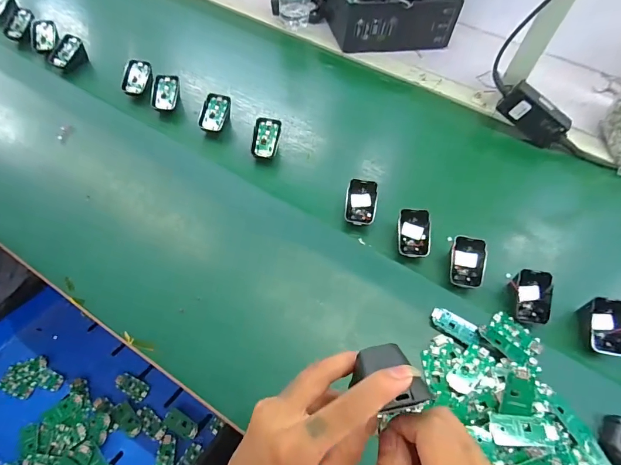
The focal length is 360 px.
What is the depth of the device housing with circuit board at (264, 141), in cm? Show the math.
Edges: (268, 118), (261, 159)
Actual span ≈ 6.9 cm
Apparent span = √((268 - 261)² + (159 - 118)²) = 42 px
Depth = focal length × actual span / apparent span = 360 × 6.9 / 42 = 59.1 cm
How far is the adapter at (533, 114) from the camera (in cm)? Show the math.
Edges: (508, 91), (561, 138)
Actual span ≈ 12.1 cm
Apparent span = √((561 - 508)² + (138 - 91)²) = 71 px
Depth = focal length × actual span / apparent span = 360 × 12.1 / 71 = 61.4 cm
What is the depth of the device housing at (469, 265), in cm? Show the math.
Edges: (466, 236), (466, 289)
Actual span ≈ 7.2 cm
Apparent span = 289 - 236 = 53 px
Depth = focal length × actual span / apparent span = 360 × 7.2 / 53 = 48.9 cm
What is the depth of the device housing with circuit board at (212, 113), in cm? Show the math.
Edges: (221, 94), (209, 132)
Actual span ≈ 7.0 cm
Apparent span = √((221 - 209)² + (132 - 94)²) = 40 px
Depth = focal length × actual span / apparent span = 360 × 7.0 / 40 = 63.0 cm
